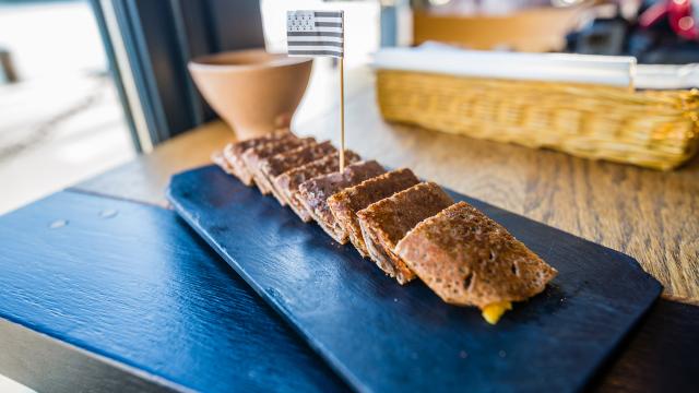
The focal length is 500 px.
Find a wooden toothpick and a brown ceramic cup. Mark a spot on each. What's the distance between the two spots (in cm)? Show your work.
Wooden toothpick: at (342, 115), depth ~ 29.7 cm
Brown ceramic cup: at (252, 87), depth ~ 37.2 cm
Offset across the image ~ 7.5 cm
Depth offset = 37.2 - 29.7 = 7.5 cm
Total distance = sqrt(offset across the image**2 + depth offset**2) = sqrt(7.5**2 + 7.5**2) = 10.6 cm
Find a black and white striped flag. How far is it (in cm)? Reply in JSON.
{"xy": [316, 33], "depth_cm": 27.7}
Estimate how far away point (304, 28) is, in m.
0.281
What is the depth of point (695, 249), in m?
0.260
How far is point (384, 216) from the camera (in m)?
0.241
